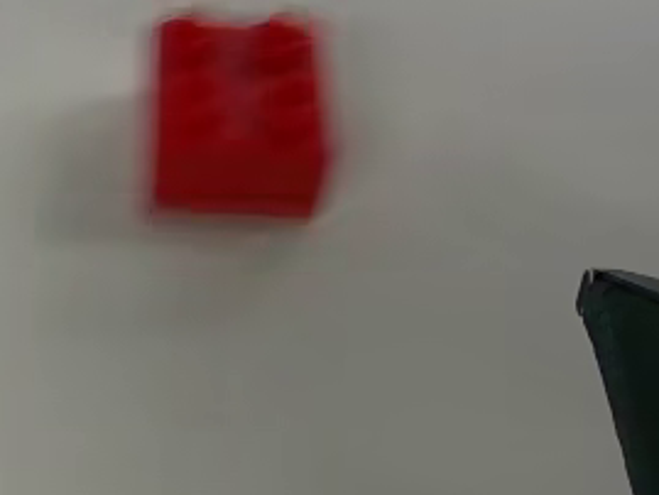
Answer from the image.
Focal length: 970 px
nearer the camera, pixel (647,378) or pixel (207,67) ... Pixel (647,378).
pixel (645,390) camera distance ... 9 centimeters.
pixel (214,79) depth estimate ... 18 centimeters.
pixel (211,106) camera depth ... 17 centimeters.
depth at pixel (106,185) ... 18 centimeters.
